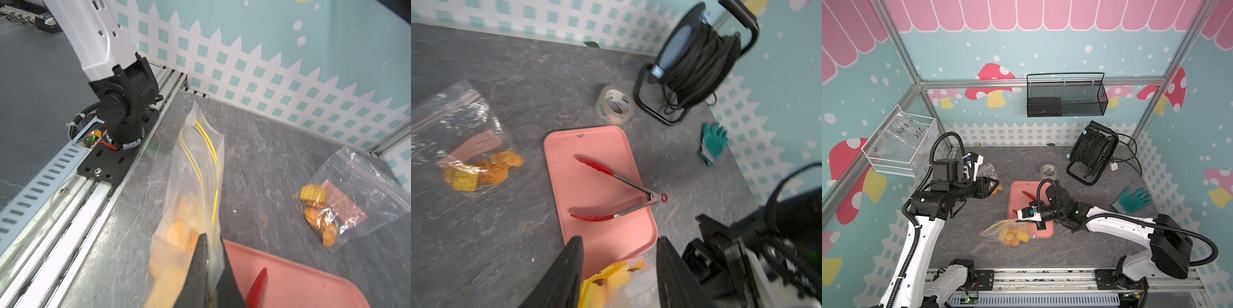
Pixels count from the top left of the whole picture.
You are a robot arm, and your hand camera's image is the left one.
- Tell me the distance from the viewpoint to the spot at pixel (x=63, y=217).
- 25.8 centimeters from the camera.
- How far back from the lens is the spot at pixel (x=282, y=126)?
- Approximately 52.2 centimeters.
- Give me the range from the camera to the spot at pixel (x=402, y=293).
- The spot at pixel (x=402, y=293) sits about 30.5 centimeters away.
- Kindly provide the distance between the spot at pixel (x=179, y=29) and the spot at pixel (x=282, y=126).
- Estimated: 39.8 centimeters.
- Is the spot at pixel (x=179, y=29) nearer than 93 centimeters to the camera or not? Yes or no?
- Yes
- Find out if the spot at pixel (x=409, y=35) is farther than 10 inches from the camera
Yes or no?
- Yes
